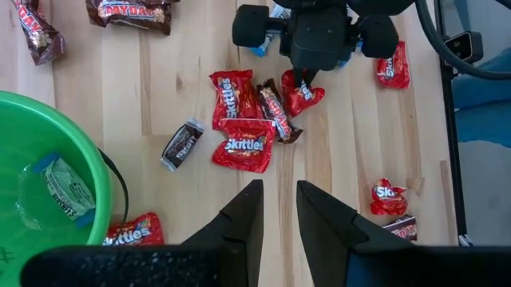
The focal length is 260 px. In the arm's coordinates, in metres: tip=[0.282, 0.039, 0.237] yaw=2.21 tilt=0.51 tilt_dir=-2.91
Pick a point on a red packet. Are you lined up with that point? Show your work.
Red packet: pixel (242, 154)
Going straight down, the gripper lands at: (226, 181)
Gap right in the picture ≈ 0.019 m
Gap up in the picture ≈ 0.036 m
Picture right, in the arm's axes = (cos(yaw), sin(yaw)) = (cos(2.21), sin(2.21)) = (-0.597, 0.803)
Picture up, in the arm's axes = (-sin(yaw), cos(yaw)) = (-0.803, -0.597)
Move = gap right * picture right + gap up * picture up = 0.019 * (-0.597, 0.803) + 0.036 * (-0.803, -0.597) = (-0.040, -0.006) m
New position = tip + move = (0.282, 0.039) + (-0.040, -0.006) = (0.242, 0.033) m
Distance to move = sqrt((-0.040)^2 + (-0.006)^2) = 0.040 m
Lined up (within 0.02 m)? 0.040 >= 0.02, so no
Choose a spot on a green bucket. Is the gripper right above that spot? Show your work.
Green bucket: pixel (40, 132)
Going straight down, the gripper lands at: (226, 181)
Gap right in the picture ≈ -0.191 m
Gap up in the picture ≈ 0.050 m
Picture right, in the arm's axes = (cos(yaw), sin(yaw)) = (cos(2.21), sin(2.21)) = (-0.597, 0.803)
Picture up, in the arm's axes = (-sin(yaw), cos(yaw)) = (-0.803, -0.597)
Move = gap right * picture right + gap up * picture up = -0.191 * (-0.597, 0.803) + 0.050 * (-0.803, -0.597) = (0.074, -0.183) m
New position = tip + move = (0.282, 0.039) + (0.074, -0.183) = (0.356, -0.144) m
Distance to move = sqrt(0.074^2 + (-0.183)^2) = 0.197 m
Lined up (within 0.02 m)? 0.197 >= 0.02, so no
